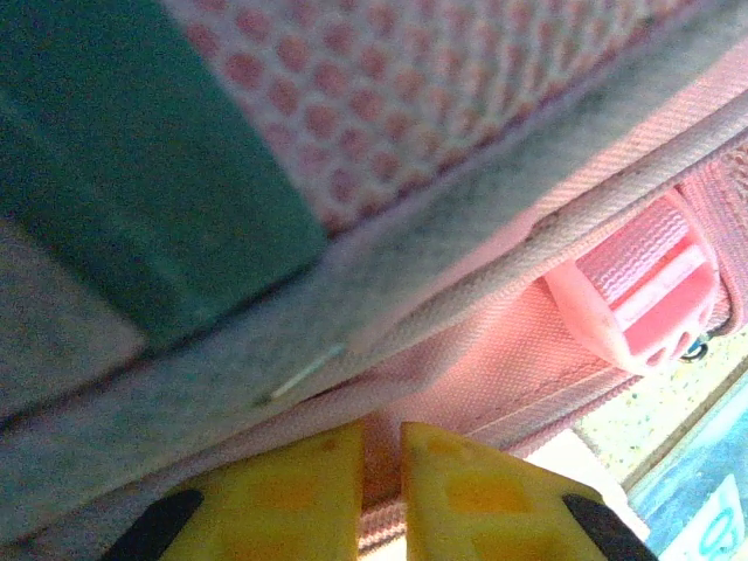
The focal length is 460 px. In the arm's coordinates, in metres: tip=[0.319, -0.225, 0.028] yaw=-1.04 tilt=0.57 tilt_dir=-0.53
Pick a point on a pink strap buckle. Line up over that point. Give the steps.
Pink strap buckle: at (637, 298)
Where the gripper would land: (380, 447)
Error right in the image ~ 0.041 m
Error up in the image ~ 0.032 m
Image right, in the arm's axes = (cos(yaw), sin(yaw)) = (cos(-1.04), sin(-1.04)) = (0.506, -0.862)
Image up, in the arm's axes = (-sin(yaw), cos(yaw)) = (0.862, 0.506)
Move = error right * image right + error up * image up = 0.041 * (0.506, -0.862) + 0.032 * (0.862, 0.506) = (0.048, -0.019) m
Target = tip + move = (0.319, -0.225) + (0.048, -0.019) = (0.367, -0.244) m
Distance to move = sqrt(0.048**2 + (-0.019)**2) = 0.052 m
Lined up already (within 0.02 m)? 0.052 >= 0.02, so no
